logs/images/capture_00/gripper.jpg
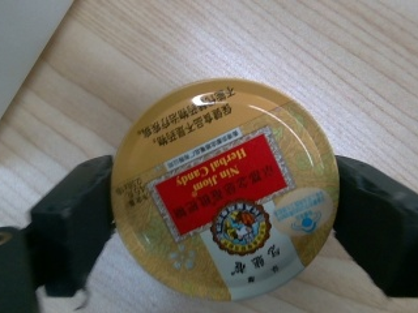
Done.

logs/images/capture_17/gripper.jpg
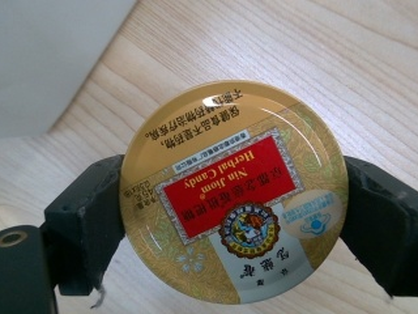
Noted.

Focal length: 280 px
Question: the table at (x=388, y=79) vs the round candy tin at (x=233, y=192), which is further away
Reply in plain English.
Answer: Between the table at (x=388, y=79) and the round candy tin at (x=233, y=192), the more distant from the lens is the table.

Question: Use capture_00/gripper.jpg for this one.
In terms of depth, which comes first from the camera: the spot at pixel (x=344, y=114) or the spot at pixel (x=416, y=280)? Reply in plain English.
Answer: The spot at pixel (x=344, y=114) and the spot at pixel (x=416, y=280) differ in depth, and the closer of them is the spot at pixel (x=416, y=280).

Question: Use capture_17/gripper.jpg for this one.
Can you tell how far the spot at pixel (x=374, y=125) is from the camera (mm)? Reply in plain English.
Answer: The z-distance from the camera to the spot at pixel (x=374, y=125) is 158 millimetres.

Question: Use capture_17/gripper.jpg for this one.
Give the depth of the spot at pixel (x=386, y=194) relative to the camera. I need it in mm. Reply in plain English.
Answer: The spot at pixel (x=386, y=194) has a depth from the camera of 72 millimetres.

